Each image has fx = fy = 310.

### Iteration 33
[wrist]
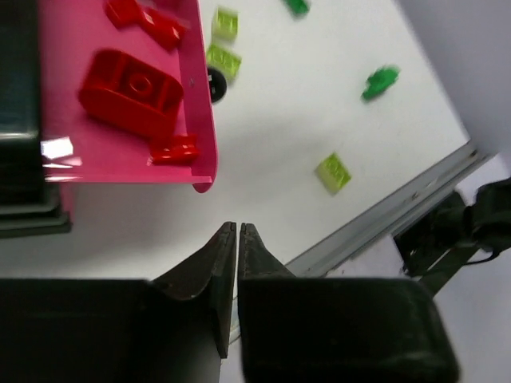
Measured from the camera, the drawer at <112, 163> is 21.6 centimetres away.
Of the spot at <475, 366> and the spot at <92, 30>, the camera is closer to the spot at <92, 30>.
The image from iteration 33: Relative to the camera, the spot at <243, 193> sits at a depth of 39.8 centimetres.

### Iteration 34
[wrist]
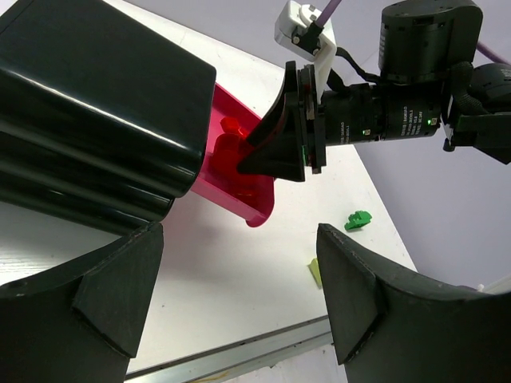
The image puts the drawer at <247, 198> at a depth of 38.0 centimetres.

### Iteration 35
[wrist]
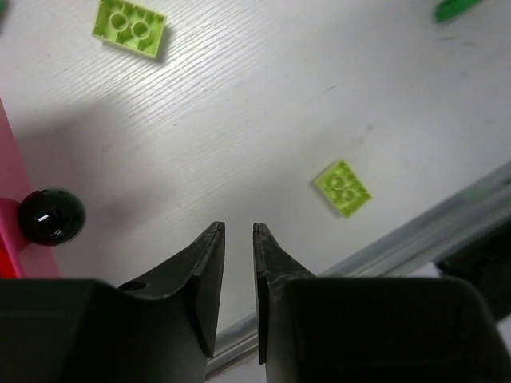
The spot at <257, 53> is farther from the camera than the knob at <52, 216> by 11.2 centimetres.
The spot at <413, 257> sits 32.9 centimetres from the camera.
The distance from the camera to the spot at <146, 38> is 23.2 centimetres.
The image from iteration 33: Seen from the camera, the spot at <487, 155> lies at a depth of 66.9 centimetres.
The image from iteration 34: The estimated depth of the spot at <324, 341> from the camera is 51.6 centimetres.
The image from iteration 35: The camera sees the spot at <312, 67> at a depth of 27.3 centimetres.
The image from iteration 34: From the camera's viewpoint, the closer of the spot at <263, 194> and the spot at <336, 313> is the spot at <336, 313>.
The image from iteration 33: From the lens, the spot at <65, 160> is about 20.0 centimetres away.
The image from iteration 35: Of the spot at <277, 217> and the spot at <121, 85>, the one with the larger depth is the spot at <277, 217>.
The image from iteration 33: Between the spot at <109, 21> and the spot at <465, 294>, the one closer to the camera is the spot at <109, 21>.
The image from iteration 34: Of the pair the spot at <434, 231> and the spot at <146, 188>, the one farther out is the spot at <434, 231>.
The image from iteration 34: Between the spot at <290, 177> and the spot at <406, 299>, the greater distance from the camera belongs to the spot at <290, 177>.
